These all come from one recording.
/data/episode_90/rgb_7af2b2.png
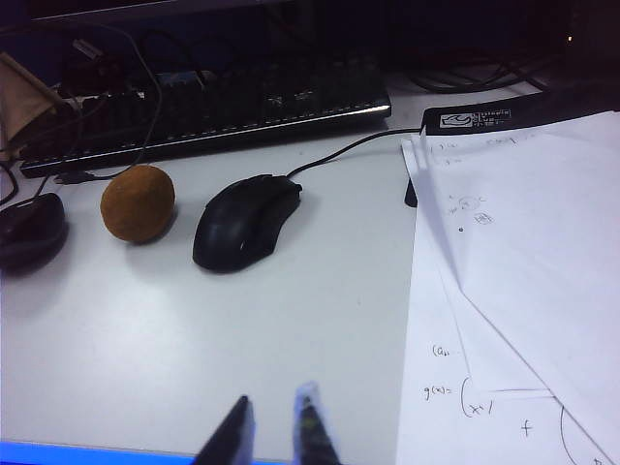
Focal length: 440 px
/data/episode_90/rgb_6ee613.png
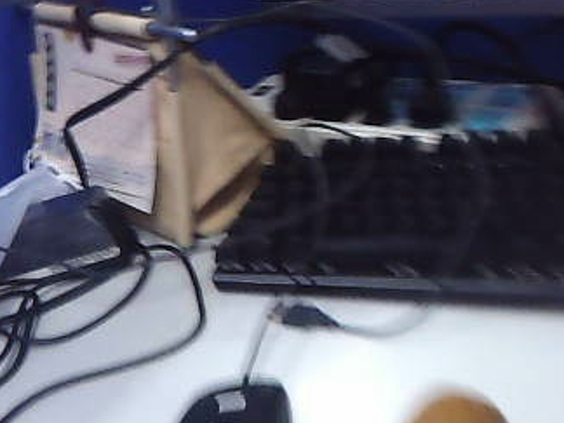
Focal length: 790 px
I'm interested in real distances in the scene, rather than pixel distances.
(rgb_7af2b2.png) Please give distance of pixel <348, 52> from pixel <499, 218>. Approx. 32.8 centimeters.
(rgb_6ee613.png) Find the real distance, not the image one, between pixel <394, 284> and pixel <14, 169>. Approx. 36.1 centimeters.
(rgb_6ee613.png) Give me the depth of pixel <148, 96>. Approx. 54.0 centimeters.
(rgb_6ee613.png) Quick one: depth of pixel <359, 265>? Approx. 47.3 centimeters.
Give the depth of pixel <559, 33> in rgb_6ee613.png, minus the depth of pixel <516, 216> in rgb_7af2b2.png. 22.2 centimeters.
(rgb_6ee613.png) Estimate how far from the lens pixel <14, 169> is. Approx. 66.8 centimeters.
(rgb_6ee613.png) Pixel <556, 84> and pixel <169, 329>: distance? Approx. 32.8 centimeters.
